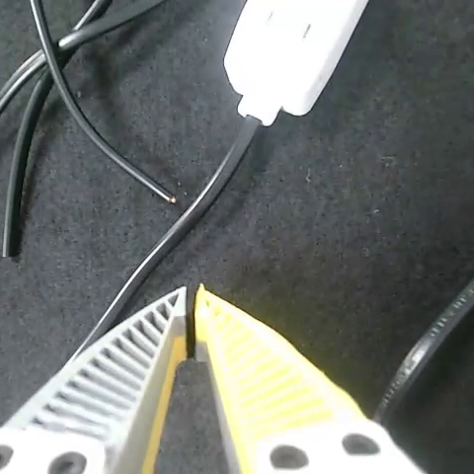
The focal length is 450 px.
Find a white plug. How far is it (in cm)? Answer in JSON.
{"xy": [287, 43], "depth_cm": 12.7}
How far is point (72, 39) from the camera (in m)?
0.146
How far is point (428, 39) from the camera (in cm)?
13.9
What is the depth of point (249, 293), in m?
0.139
